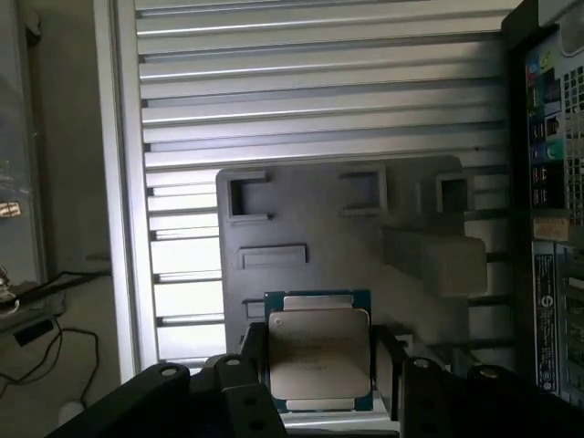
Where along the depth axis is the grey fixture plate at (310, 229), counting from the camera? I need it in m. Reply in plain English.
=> The range from the camera to the grey fixture plate at (310, 229) is 0.316 metres.
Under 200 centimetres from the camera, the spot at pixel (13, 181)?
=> Yep
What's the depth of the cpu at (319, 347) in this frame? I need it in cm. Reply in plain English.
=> From the viewpoint of this photo, the cpu at (319, 347) is 13.7 centimetres away.
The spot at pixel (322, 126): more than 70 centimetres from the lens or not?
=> Nope
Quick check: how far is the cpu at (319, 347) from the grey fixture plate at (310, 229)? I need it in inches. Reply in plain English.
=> The direct distance between the cpu at (319, 347) and the grey fixture plate at (310, 229) works out to 7.2 inches.
